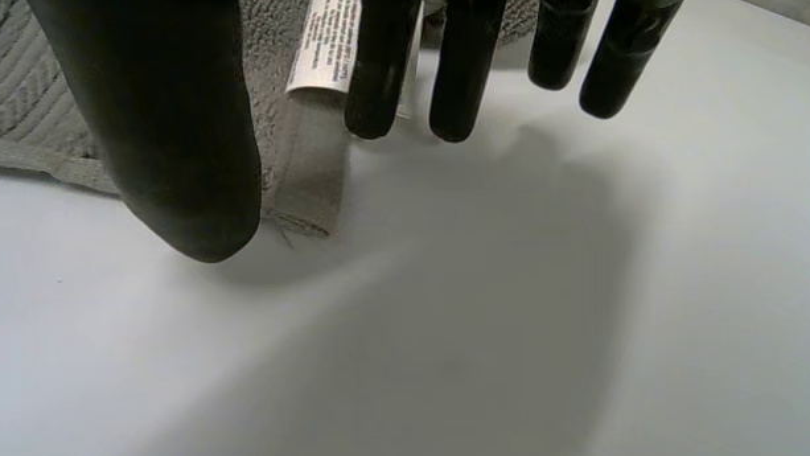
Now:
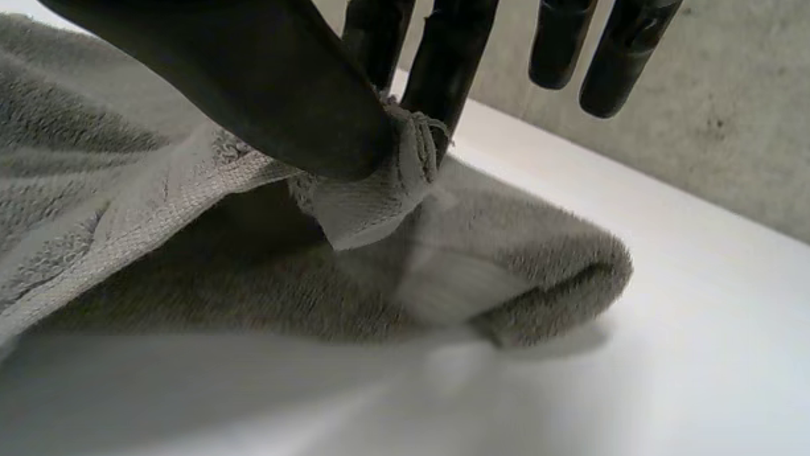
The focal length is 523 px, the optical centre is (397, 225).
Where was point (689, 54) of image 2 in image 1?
out of view
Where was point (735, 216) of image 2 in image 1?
[741, 2]
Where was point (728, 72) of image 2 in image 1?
out of view
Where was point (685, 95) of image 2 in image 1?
out of view
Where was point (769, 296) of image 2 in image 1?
[768, 70]
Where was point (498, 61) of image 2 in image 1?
out of view
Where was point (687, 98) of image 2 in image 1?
out of view
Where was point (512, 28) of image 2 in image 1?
out of view
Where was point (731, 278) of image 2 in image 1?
[728, 53]
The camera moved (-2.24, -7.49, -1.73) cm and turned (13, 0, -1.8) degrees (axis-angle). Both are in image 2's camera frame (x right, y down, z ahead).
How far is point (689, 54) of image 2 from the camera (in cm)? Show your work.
In image 1: out of view, so can't triangulate
Depth by eye ≈ 53.1 cm
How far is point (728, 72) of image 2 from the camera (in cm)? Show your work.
In image 1: out of view, so can't triangulate
Depth by eye ≈ 51.4 cm
